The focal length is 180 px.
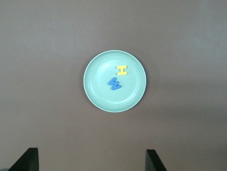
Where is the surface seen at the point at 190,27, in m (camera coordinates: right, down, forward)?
(0.238, -0.178, 0.575)

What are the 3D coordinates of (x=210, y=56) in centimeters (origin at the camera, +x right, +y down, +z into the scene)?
(30.5, -9.0, 58.7)

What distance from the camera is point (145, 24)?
1.894ft

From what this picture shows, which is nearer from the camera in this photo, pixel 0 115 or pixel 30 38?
pixel 30 38

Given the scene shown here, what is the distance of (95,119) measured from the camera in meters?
0.63

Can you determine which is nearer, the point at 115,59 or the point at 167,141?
the point at 115,59

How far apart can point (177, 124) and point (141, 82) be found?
0.20 metres

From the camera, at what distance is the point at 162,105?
61.4 cm

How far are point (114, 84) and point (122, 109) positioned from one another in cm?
8.5

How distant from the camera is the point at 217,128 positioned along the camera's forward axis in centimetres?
62.1

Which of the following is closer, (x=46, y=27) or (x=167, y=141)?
(x=46, y=27)

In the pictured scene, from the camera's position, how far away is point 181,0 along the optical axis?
1.852 feet

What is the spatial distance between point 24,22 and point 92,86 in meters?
0.31

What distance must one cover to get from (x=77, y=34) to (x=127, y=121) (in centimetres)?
33.6

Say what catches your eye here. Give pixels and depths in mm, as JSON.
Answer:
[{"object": "mint green plate", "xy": [97, 94], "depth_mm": 606}]

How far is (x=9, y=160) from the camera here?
26.11 inches

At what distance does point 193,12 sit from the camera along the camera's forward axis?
56.9cm

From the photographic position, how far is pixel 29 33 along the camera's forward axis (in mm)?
591
